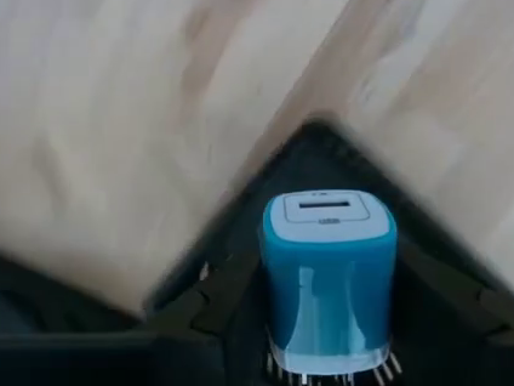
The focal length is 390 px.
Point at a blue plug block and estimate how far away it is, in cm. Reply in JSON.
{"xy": [327, 277], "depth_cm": 7.9}
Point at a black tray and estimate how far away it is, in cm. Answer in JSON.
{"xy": [312, 153], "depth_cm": 19.7}
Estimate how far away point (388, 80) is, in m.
0.192
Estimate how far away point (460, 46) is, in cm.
18.8
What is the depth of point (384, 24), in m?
0.183
